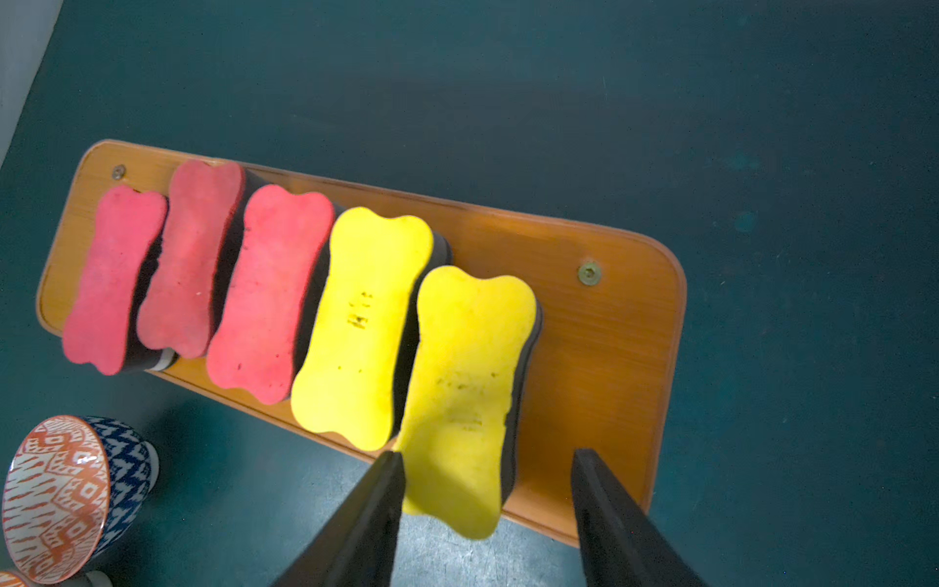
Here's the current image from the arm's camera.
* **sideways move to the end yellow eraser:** left: 0.7cm
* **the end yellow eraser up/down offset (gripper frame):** up: 2.0cm
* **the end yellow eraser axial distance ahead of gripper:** 1.2cm
